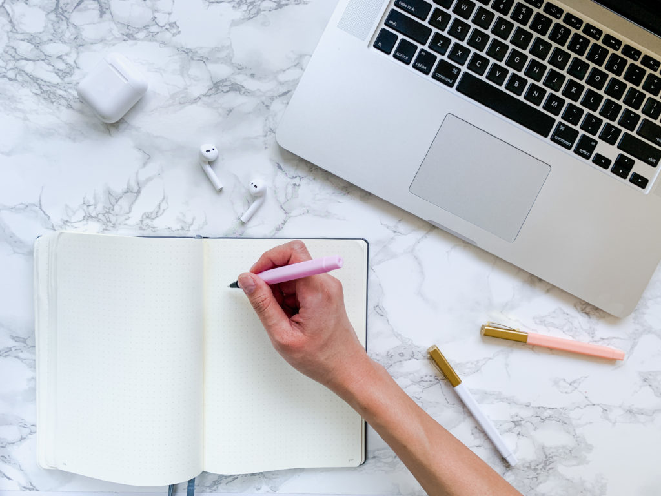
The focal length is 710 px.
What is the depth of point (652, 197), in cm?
62.9
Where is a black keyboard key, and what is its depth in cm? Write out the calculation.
Position in the image: (505, 104)
Opposite edges: (460, 80), (550, 128)
Apparent size = sqrt((550 - 460)^2 + (128 - 80)^2) = 102 px
Real size ≈ 8.9 cm
Depth = focal length * real size / apparent size = 710 * 8.9 / 102 = 62.0 cm
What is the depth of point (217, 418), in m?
0.632
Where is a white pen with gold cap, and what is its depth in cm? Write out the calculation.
Position in the image: (470, 404)
Opposite edges: (430, 347), (514, 464)
Apparent size = sqrt((514 - 430)^2 + (464 - 347)^2) = 144 px
Real size ≈ 13.3 cm
Depth = focal length * real size / apparent size = 710 * 13.3 / 144 = 65.6 cm
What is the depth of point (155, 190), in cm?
64.7
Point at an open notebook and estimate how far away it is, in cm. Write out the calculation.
Position in the image: (177, 361)
Opposite edges: (37, 327), (359, 417)
Apparent size = sqrt((359 - 37)^2 + (417 - 327)^2) = 334 px
Real size ≈ 29.0 cm
Depth = focal length * real size / apparent size = 710 * 29.0 / 334 = 61.6 cm
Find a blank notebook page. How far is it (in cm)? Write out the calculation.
Position in the image: (128, 358)
Opposite edges: (126, 237), (132, 484)
Apparent size = sqrt((132 - 126)^2 + (484 - 237)^2) = 247 px
Real size ≈ 21.1 cm
Depth = focal length * real size / apparent size = 710 * 21.1 / 247 = 60.7 cm
